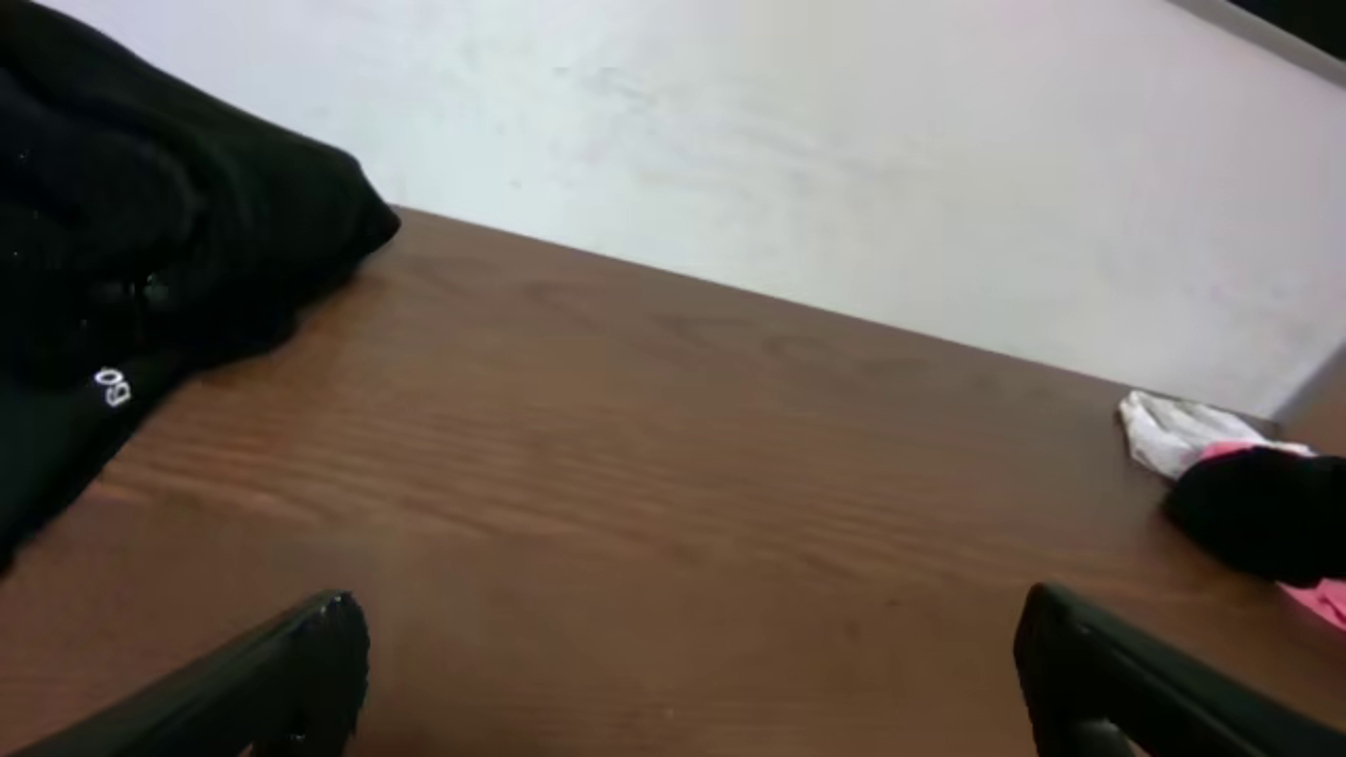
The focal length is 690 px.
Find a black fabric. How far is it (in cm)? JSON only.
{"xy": [1254, 503], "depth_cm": 54.2}
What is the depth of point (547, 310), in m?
0.50
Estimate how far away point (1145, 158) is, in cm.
67.7
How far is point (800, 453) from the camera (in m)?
0.46
